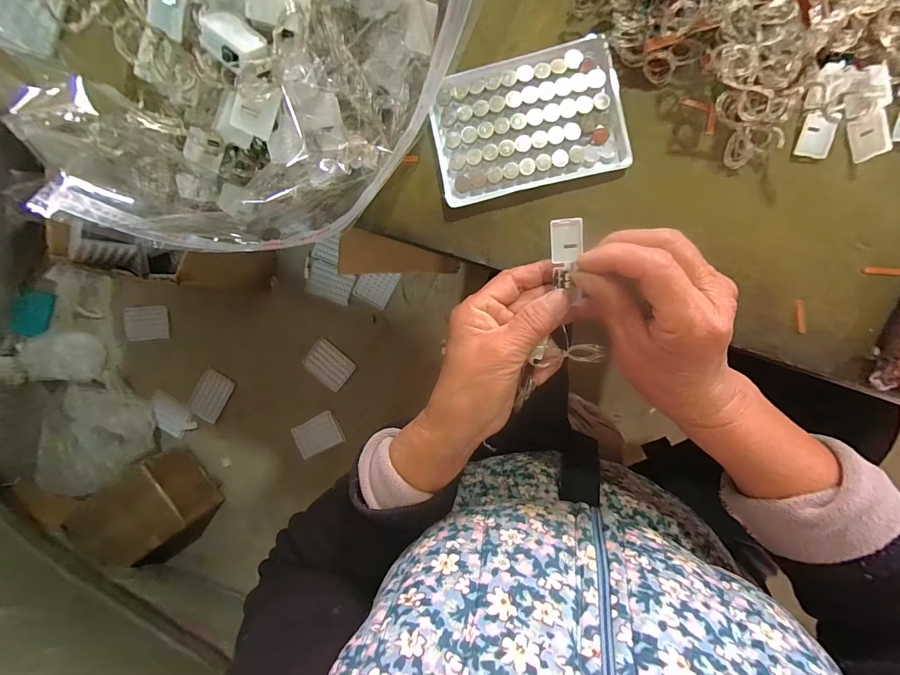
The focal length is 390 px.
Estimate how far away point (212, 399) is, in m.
1.14
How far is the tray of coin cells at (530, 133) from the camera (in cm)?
27.7
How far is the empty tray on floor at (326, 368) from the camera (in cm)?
108.0
